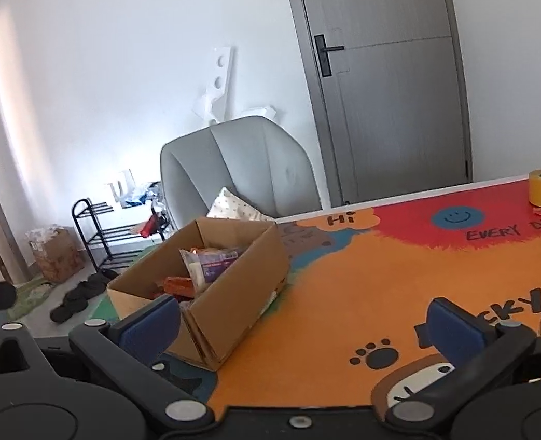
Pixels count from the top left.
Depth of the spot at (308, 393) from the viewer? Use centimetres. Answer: 37.7
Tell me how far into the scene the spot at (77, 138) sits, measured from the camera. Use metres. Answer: 2.325
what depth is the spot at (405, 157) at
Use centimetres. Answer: 214.3
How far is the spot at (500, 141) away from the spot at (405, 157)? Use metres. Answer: 0.641
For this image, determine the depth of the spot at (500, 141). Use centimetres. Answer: 157.7
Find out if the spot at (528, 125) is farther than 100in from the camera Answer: no
